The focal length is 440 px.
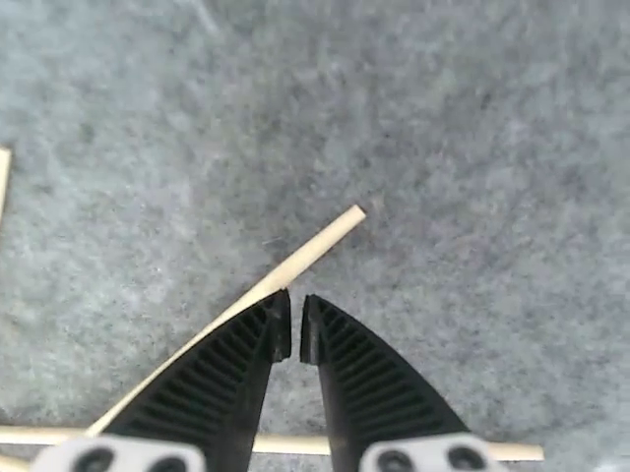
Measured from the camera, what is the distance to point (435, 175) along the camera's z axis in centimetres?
11.7

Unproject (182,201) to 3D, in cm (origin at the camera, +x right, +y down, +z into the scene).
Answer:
(-4.0, -1.0, 12.6)

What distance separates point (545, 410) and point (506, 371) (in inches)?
0.78

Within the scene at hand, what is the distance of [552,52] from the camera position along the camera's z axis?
0.345 feet

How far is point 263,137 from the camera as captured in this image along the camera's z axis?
117 mm

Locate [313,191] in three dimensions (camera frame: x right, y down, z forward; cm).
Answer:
(-0.3, -1.2, 12.1)

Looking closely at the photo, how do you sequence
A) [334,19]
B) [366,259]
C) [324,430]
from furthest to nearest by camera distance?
[324,430] > [366,259] > [334,19]

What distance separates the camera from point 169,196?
0.126 meters

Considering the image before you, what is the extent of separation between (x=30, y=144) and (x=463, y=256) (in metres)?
0.125

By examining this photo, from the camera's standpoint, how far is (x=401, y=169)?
0.117 meters

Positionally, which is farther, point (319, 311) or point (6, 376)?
point (6, 376)

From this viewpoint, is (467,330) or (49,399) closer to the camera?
(467,330)

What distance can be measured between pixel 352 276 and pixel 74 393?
0.107m

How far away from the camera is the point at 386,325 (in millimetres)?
135

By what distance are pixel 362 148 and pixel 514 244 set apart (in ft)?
0.162

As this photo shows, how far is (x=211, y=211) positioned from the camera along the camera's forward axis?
12.6 cm

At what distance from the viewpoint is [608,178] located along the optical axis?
114 millimetres

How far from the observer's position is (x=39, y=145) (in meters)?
0.124

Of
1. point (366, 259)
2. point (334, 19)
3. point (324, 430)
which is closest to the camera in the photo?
point (334, 19)

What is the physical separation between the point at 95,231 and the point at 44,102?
3.8 cm

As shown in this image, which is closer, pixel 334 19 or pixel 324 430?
pixel 334 19

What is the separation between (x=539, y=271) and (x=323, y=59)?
0.082m

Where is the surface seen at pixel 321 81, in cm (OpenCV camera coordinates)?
(-0.1, -3.9, 11.1)
